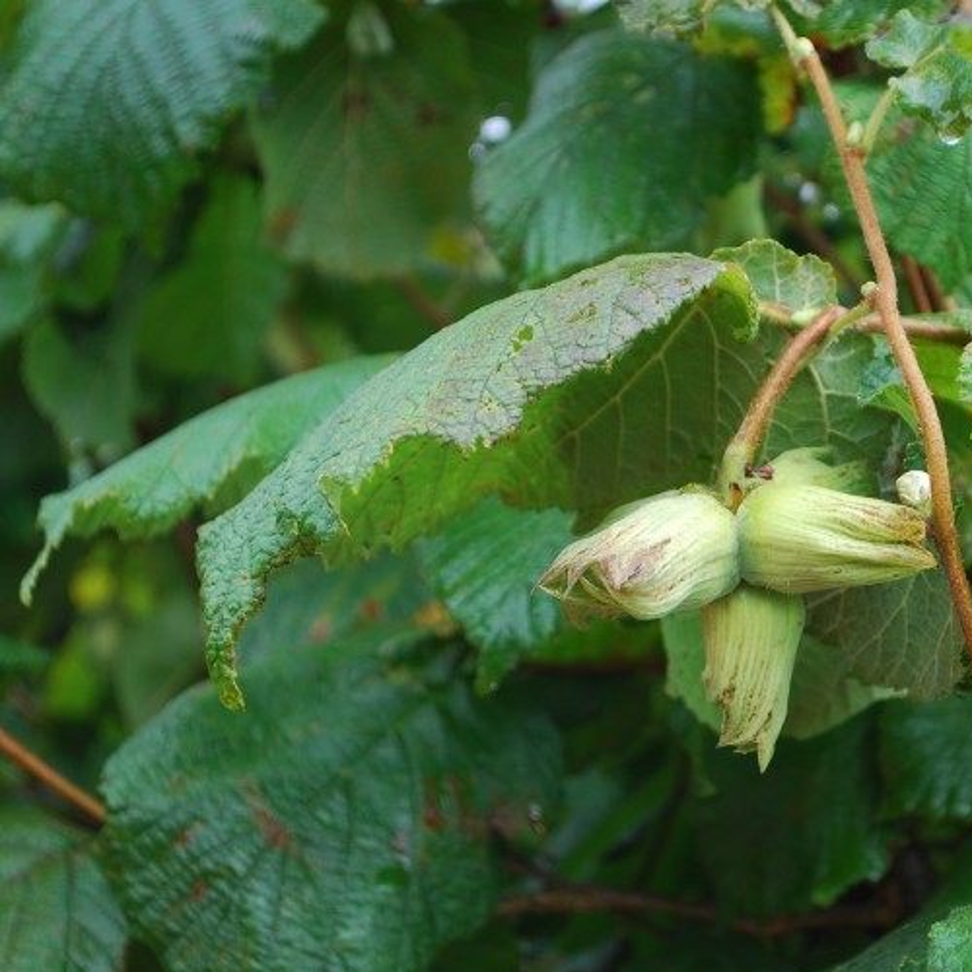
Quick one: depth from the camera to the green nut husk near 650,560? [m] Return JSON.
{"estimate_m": 0.343}
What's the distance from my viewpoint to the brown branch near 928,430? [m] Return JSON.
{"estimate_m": 0.349}
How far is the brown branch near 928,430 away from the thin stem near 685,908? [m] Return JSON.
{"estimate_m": 0.234}
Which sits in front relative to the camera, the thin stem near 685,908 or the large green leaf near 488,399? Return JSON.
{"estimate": "large green leaf"}
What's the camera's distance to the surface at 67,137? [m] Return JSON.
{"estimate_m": 0.549}
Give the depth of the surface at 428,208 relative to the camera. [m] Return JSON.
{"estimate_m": 0.639}
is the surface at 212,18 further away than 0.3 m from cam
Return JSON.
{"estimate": true}
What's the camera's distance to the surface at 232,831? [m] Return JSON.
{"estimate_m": 0.474}
